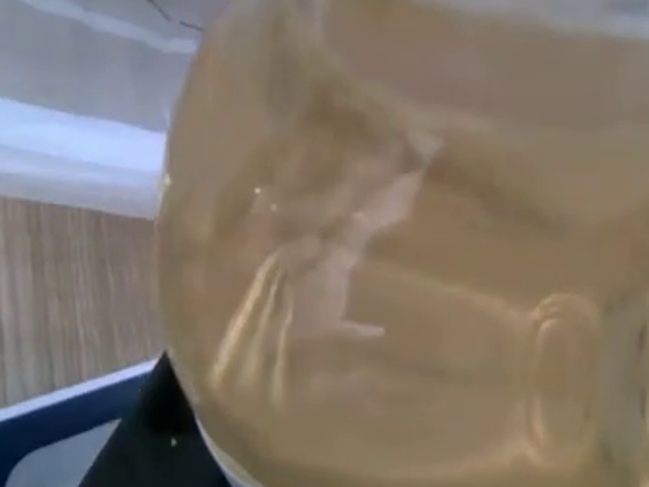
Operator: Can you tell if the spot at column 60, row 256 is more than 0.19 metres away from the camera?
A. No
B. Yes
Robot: B
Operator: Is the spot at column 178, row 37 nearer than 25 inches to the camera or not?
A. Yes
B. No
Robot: A
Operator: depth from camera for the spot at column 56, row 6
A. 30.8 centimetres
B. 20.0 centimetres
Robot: A
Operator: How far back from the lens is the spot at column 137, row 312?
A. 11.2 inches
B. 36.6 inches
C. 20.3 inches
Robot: A
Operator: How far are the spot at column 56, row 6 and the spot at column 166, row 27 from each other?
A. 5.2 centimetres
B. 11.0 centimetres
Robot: A
